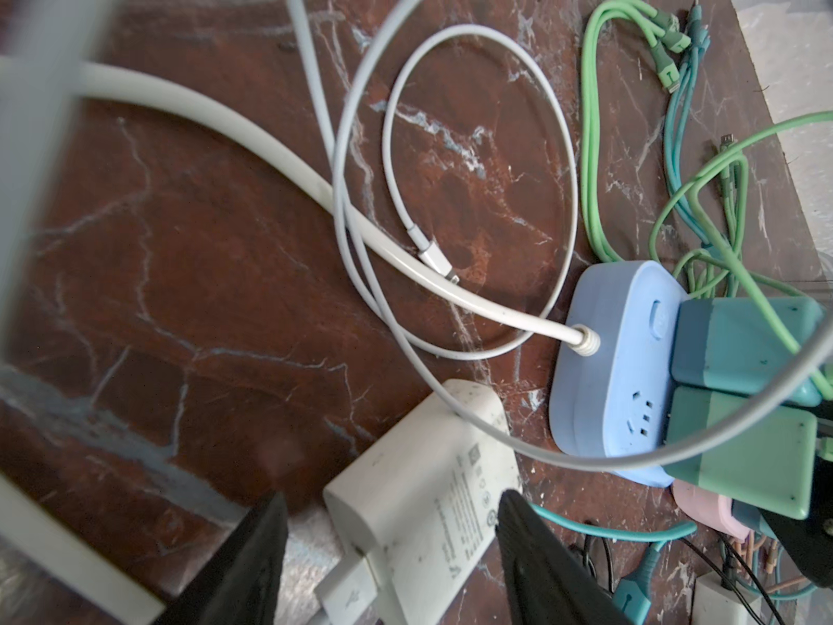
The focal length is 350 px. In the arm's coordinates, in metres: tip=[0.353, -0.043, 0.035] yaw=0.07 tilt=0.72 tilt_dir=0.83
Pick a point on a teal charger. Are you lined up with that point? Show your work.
Teal charger: at (730, 352)
Going straight down, the gripper lands at: (390, 513)
Offset right in the image: about 0.164 m
Offset up in the image: about 0.033 m
Image right, in the arm's axes = (cos(yaw), sin(yaw)) = (cos(0.07), sin(0.07)) = (0.998, 0.070)
Image up, in the arm's axes = (-sin(yaw), cos(yaw)) = (-0.070, 0.998)
Move = offset right * image right + offset up * image up = 0.164 * (0.998, 0.070) + 0.033 * (-0.070, 0.998) = (0.161, 0.044) m
Goal = tip + move = (0.353, -0.043) + (0.161, 0.044) = (0.514, 0.001) m
Distance to move = sqrt(0.161^2 + 0.044^2) = 0.167 m
Lined up (within 0.02 m)? 0.167 >= 0.02, so no
